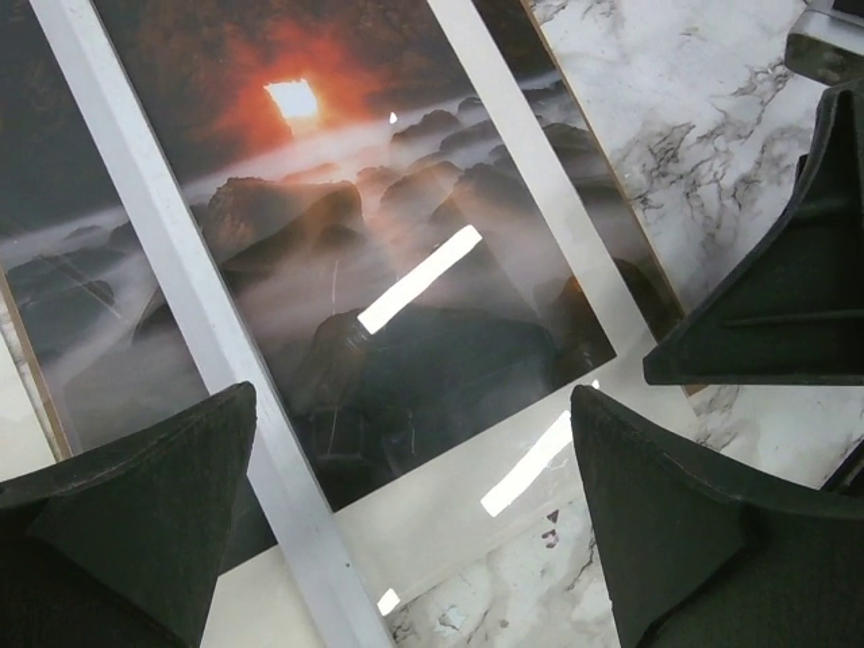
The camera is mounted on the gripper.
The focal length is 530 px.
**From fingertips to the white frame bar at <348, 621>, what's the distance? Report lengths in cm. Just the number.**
13.8

